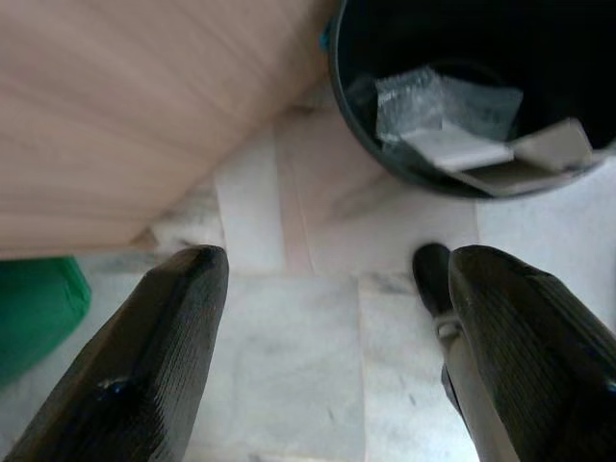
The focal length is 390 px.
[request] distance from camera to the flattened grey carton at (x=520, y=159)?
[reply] 36.3 centimeters.
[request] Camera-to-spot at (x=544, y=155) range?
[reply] 34.4 centimeters.
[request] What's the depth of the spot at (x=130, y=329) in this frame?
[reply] 6.3 centimeters.
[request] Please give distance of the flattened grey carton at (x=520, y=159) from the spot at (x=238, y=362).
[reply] 57.4 centimeters.
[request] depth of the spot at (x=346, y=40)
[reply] 42.5 centimeters.
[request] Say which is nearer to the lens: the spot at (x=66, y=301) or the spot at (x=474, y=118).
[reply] The spot at (x=474, y=118).
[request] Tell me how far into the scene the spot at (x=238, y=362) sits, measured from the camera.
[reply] 71.7 centimeters.
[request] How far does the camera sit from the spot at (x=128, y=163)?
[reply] 40.9 centimeters.
